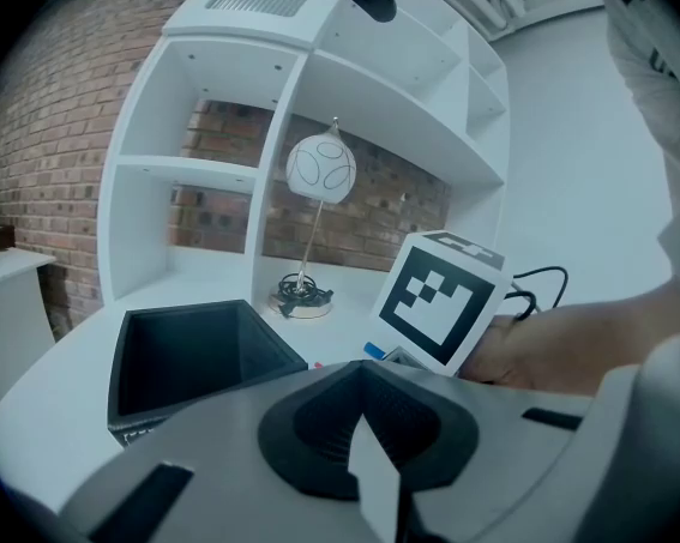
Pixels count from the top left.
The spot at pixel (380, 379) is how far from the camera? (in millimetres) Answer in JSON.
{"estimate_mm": 85}
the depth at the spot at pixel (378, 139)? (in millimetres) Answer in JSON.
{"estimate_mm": 486}
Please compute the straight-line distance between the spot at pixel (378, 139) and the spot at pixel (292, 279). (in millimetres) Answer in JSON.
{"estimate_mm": 510}
